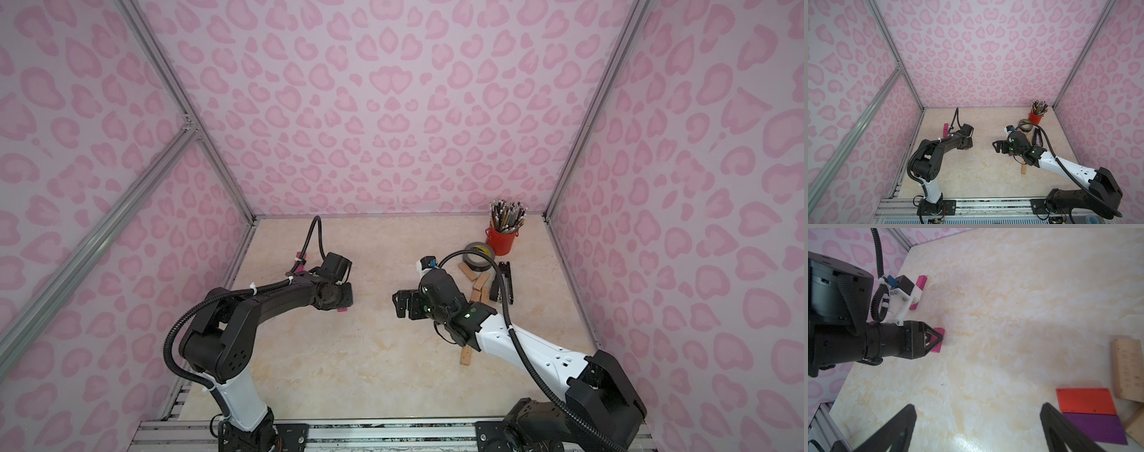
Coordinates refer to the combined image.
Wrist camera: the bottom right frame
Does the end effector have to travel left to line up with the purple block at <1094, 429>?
No
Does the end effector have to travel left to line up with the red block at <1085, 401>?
No
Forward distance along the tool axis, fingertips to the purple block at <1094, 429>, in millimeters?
36 mm
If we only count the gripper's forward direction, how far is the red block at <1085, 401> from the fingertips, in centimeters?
6.0 cm
